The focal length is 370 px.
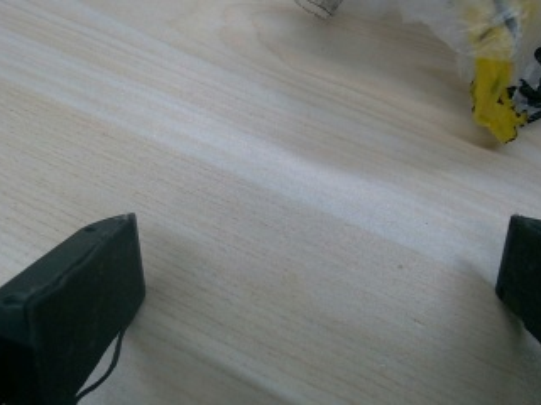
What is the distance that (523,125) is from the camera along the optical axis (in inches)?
4.29

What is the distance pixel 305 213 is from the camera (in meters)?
0.107

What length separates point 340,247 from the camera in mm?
102

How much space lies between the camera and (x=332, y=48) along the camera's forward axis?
138mm

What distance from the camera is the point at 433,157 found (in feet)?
0.373

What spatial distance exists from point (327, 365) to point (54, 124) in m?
0.115

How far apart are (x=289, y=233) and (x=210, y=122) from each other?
0.048 meters

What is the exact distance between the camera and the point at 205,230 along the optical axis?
0.106m

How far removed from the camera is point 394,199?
0.108m

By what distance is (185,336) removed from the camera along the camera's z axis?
0.306 feet

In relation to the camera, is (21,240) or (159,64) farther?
(159,64)

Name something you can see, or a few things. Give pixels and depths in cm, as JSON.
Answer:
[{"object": "crumpled wrapper", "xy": [518, 59], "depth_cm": 9.4}]

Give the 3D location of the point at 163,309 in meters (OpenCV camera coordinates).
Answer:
(-0.028, 0.028, 0.097)

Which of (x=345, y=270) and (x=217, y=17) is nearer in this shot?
(x=345, y=270)

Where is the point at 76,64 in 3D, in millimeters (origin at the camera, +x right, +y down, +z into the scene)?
(-72, -51, 139)

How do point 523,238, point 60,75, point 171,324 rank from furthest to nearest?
point 60,75
point 171,324
point 523,238

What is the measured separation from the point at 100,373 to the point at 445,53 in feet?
0.496

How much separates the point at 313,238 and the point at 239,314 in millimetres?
29
